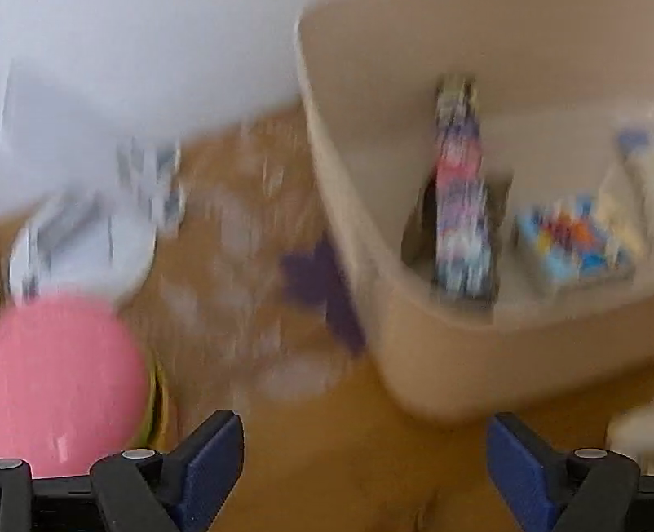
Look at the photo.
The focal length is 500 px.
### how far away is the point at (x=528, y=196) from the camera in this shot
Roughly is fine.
30 centimeters

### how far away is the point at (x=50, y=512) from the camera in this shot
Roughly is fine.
8 centimeters

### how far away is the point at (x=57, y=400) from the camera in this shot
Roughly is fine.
19 centimeters

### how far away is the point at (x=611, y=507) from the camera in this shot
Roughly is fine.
7 centimeters

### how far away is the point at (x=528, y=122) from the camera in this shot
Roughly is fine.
33 centimeters

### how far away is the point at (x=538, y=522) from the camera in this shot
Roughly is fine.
8 centimeters

